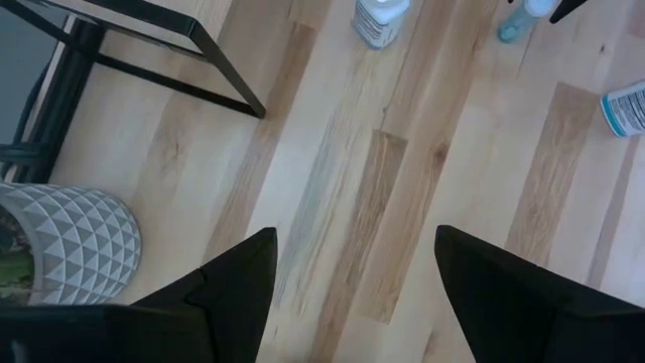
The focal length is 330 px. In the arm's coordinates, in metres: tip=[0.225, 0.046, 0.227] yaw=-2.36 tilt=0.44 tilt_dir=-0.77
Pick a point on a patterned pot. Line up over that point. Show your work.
Patterned pot: pixel (60, 242)
Where the gripper would land: (338, 224)
Offset right in the picture ≈ -0.211 m
Offset up in the picture ≈ -0.011 m
Picture right, in the arm's axes = (cos(yaw), sin(yaw)) = (cos(-2.36), sin(-2.36)) = (-0.710, -0.704)
Picture up, in the arm's axes = (-sin(yaw), cos(yaw)) = (0.704, -0.710)
Move = offset right × picture right + offset up × picture up = -0.211 × (-0.710, -0.704) + (-0.011) × (0.704, -0.710) = (0.142, 0.156) m
Target = tip + move = (0.225, 0.046) + (0.142, 0.156) = (0.367, 0.202) m
Distance to move = √(0.142² + 0.156²) = 0.211 m
Already lined up (within 0.02 m)? 0.211 ≥ 0.02, so no
